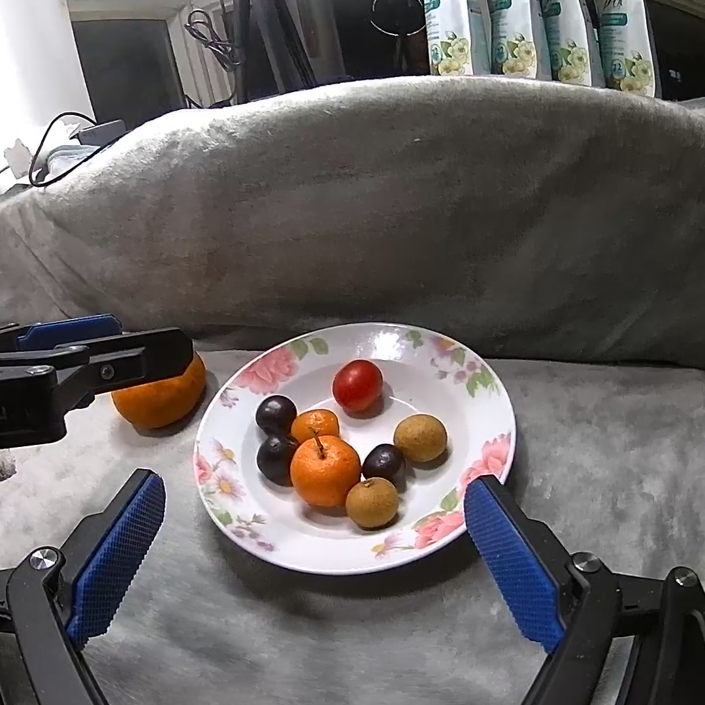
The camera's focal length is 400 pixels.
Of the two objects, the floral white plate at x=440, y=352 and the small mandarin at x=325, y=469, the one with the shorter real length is the small mandarin.
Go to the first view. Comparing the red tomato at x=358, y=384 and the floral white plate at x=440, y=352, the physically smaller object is the red tomato.
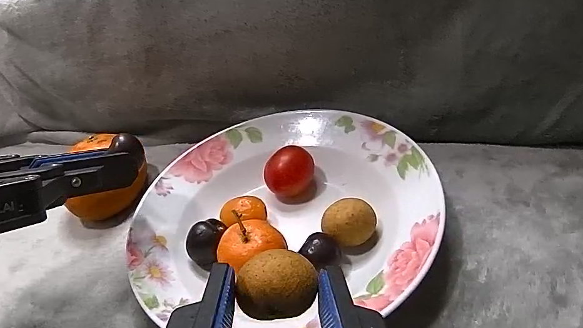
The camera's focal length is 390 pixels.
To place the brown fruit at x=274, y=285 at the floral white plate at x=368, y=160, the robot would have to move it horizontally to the right in the image.
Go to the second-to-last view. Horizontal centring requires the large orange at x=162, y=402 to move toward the right.
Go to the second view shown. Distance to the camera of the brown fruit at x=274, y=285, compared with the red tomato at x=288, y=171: closer.
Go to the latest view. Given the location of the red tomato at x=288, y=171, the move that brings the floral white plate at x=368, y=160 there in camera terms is 5 centimetres left, 1 centimetre down and 0 centimetres back.
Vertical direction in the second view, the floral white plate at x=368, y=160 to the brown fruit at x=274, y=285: down.
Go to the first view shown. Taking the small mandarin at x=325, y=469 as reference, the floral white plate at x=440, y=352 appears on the right side in the photo.
